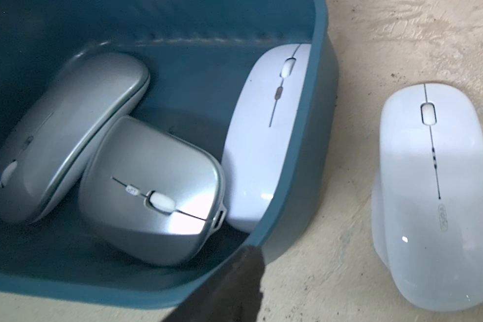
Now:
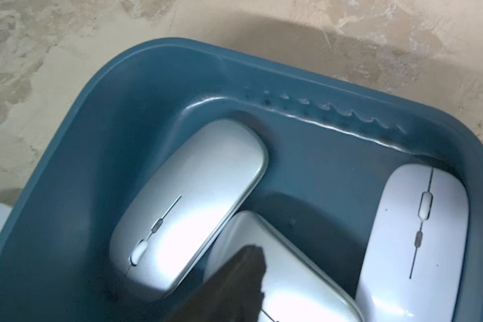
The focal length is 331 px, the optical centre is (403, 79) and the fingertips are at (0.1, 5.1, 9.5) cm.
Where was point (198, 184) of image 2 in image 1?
[71, 100]
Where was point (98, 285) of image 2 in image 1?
out of view
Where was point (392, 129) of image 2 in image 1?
[265, 24]
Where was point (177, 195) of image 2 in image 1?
[49, 113]
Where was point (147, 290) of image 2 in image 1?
[17, 209]
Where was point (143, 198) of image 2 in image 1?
[19, 127]
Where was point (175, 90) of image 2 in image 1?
[59, 36]
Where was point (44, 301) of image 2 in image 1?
out of view
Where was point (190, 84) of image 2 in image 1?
[74, 29]
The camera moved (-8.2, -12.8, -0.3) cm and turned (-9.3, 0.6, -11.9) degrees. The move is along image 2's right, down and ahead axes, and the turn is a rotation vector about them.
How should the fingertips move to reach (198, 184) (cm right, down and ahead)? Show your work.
In image 1: (71, 100)
Lens distortion: small
Corrected for the turn = (71, 100) rotated by (9.3, -0.6, 11.9) degrees = (66, -25)
Shift in y = -25 - 184 = -209 px
Pixels from centre = -25 - 79 = -104 px
Depth = (focal length * move down - pixels from centre * move ahead) / shift = (331 * (-12.8) - (-104) * (-0.3)) / (-209) = (-4236.8 - 31.2) / (-209) = -4268 / (-209) = 20.4 cm
Right of the camera ~ -12.7 cm
Down from the camera ~ 6.0 cm
Offset = (right, down, depth) - fingertips = (-12.7, 6.0, 20.4) - (0.1, 5.1, 9.5) = (-12.8, 0.9, 10.9) cm
If I closed now, would that point be between the fingertips? no
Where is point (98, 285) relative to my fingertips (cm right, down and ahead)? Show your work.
In image 1: out of view, so can't triangulate
Estimated depth ~ 20.4 cm
Right of the camera ~ -18.9 cm
Down from the camera ~ 11.9 cm
Offset = (right, down, depth) - fingertips = (-18.9, 11.9, 20.4) - (0.1, 5.1, 9.5) = (-19.0, 6.8, 10.9) cm
If I closed now, would that point be between the fingertips? no
